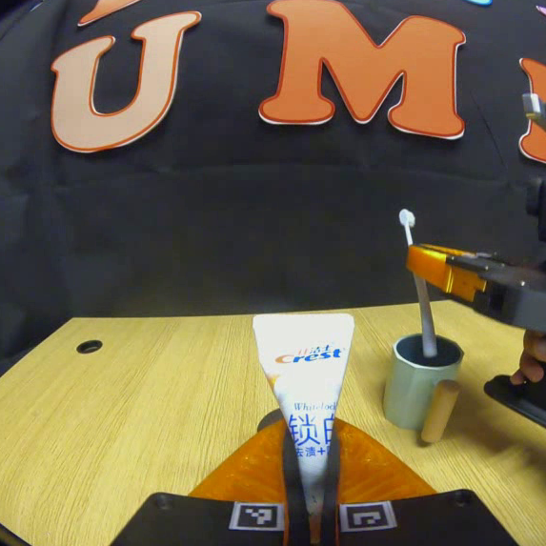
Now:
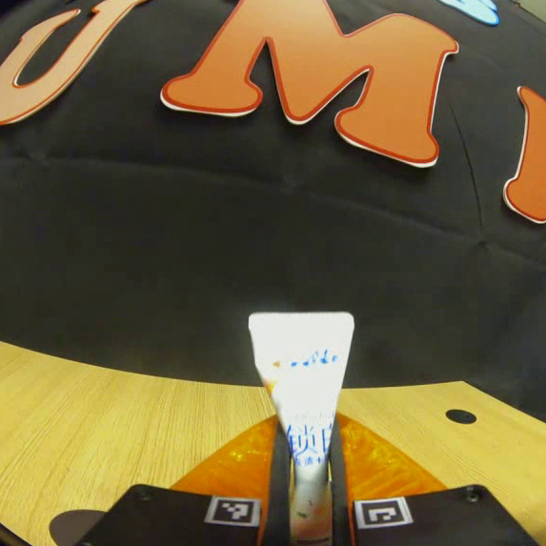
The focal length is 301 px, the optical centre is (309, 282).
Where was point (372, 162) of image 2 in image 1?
[418, 140]
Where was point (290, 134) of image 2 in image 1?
[358, 130]
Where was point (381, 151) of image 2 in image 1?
[424, 133]
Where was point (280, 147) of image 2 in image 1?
[353, 140]
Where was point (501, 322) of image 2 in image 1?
[534, 245]
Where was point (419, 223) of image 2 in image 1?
[458, 178]
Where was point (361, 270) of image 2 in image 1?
[423, 214]
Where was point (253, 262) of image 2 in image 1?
[353, 218]
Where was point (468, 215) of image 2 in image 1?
[492, 167]
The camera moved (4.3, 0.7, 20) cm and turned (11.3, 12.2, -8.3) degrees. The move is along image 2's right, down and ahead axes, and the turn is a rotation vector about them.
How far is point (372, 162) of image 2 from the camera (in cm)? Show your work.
In image 1: (418, 140)
Lens distortion: too large to triangulate
Estimated depth ≈ 36.3 cm
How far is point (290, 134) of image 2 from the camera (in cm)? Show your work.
In image 1: (358, 130)
Lens distortion: too large to triangulate
Estimated depth ≈ 32.8 cm
